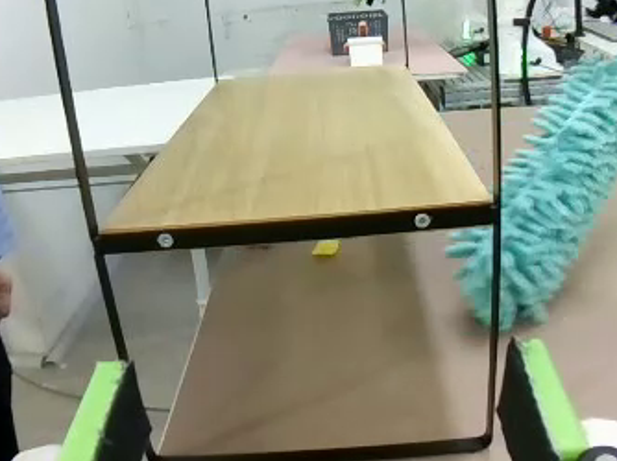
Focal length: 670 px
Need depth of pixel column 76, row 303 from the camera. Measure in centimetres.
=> 215.4
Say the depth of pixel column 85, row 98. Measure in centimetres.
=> 158.2
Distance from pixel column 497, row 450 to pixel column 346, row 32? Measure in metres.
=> 1.950
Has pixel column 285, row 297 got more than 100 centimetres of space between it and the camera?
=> No
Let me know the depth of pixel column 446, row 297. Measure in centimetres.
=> 55.3
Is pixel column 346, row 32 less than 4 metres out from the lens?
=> Yes
